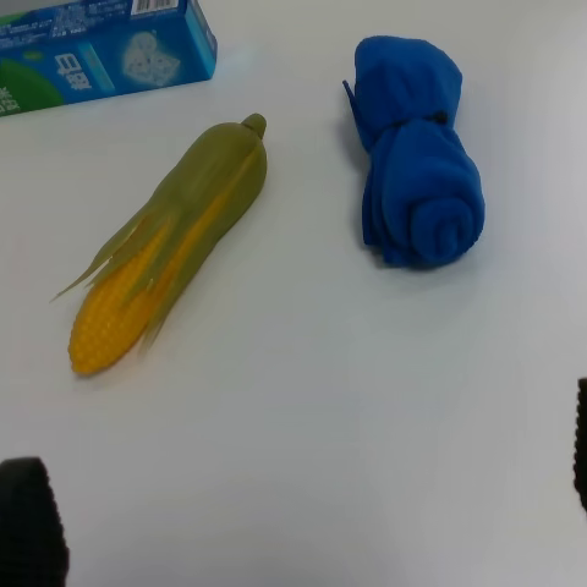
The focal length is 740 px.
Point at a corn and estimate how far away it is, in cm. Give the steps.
Pixel: (173, 245)
Edges: (69, 356), (262, 142)
Span in pixels = sqrt((262 - 69)^2 + (356 - 142)^2) = 288 px
Actual span: about 17.0 cm
Distance from the camera = focal length * actual span / span in pixels = 740 * 17.0 / 288 = 43.7 cm
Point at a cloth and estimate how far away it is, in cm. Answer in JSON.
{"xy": [418, 152], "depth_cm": 40.0}
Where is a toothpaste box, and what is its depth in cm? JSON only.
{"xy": [80, 55], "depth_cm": 50.4}
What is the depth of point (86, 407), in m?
0.40
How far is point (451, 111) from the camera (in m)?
0.45
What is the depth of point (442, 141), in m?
0.41
